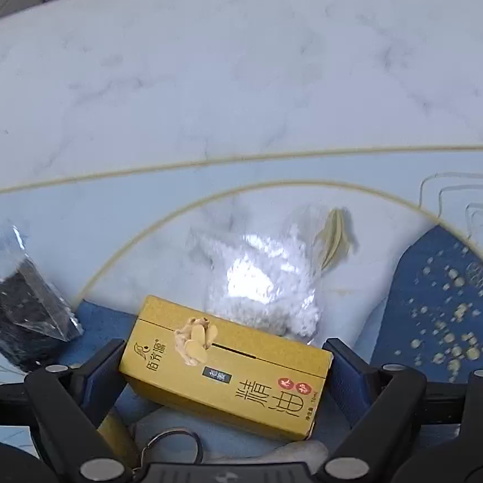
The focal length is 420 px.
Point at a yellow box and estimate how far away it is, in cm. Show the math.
Position in the image: (187, 359)
Edge pixels: (128, 340), (318, 401)
Size in pixels = sqrt((318 - 128)^2 + (401 - 340)^2) = 200 px
Physical size ≈ 6.1 cm
Distance from the camera = focal length * physical size / size in pixels = 420 * 6.1 / 200 = 12.8 cm
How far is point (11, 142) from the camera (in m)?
0.28
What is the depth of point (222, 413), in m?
0.12
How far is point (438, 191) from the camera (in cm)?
21.3
